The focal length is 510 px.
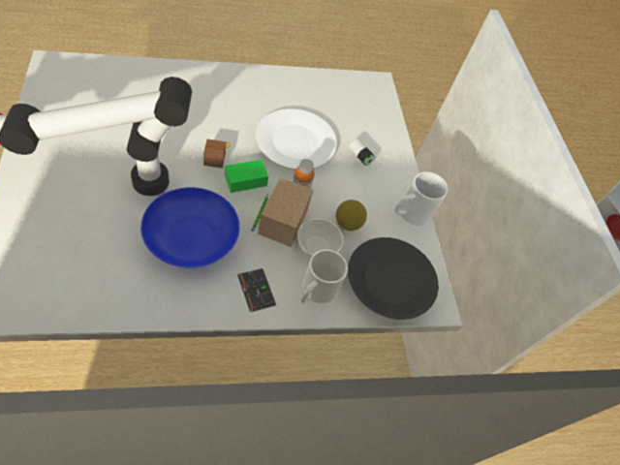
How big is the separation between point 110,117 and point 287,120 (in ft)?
1.605

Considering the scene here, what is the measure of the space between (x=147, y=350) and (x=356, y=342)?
721 millimetres

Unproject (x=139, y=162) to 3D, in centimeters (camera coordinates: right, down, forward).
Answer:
(-34.0, -14.0, 101.2)

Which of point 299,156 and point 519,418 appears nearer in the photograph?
point 519,418

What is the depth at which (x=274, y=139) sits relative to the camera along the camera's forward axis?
1.222 m

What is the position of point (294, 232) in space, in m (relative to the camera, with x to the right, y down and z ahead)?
(-0.030, -0.001, 1.019)

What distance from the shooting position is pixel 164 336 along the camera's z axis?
3.071ft

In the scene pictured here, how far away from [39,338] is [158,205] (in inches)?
12.91

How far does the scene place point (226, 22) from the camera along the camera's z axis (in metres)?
2.738

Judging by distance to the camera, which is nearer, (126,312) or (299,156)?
(126,312)

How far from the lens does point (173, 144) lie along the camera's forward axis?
1167 mm

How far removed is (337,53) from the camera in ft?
9.014

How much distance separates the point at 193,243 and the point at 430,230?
522 millimetres

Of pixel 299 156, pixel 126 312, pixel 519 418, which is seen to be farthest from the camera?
pixel 299 156

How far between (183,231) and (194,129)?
29.2cm

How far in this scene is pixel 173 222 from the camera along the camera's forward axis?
1.046 metres

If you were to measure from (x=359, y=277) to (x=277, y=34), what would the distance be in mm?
2085

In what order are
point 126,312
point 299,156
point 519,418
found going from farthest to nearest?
point 299,156 > point 126,312 > point 519,418

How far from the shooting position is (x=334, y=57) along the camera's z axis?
8.941 ft

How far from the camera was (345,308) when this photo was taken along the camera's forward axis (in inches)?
39.75

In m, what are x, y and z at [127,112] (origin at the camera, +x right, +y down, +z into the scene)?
(-0.316, -0.207, 0.875)

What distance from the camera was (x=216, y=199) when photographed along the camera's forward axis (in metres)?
1.062
